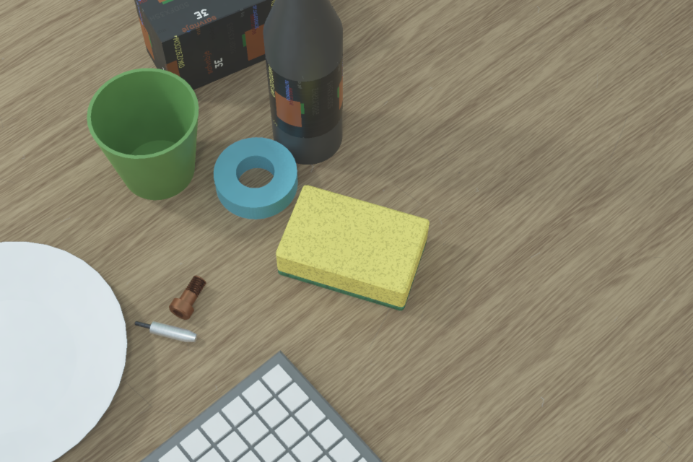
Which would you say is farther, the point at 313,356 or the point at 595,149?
the point at 595,149

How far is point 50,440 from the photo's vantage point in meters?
0.756

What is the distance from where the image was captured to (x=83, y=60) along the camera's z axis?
3.103ft

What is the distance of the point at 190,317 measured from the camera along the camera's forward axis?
813mm

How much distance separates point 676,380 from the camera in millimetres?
798

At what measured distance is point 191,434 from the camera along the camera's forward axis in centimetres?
75.7

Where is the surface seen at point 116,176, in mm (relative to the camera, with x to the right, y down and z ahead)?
(-194, -46, 885)

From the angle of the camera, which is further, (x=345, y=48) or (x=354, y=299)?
(x=345, y=48)

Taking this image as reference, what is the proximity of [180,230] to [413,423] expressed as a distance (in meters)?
0.248

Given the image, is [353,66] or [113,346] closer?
[113,346]

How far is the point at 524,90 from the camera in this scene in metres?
0.932

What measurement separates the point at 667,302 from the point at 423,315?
194 mm

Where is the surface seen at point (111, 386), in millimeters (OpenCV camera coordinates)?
(-172, 114, 769)

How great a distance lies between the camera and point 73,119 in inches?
35.98

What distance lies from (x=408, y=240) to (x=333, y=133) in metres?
0.118

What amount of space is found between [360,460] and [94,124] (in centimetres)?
33.1

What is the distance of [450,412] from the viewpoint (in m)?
0.784
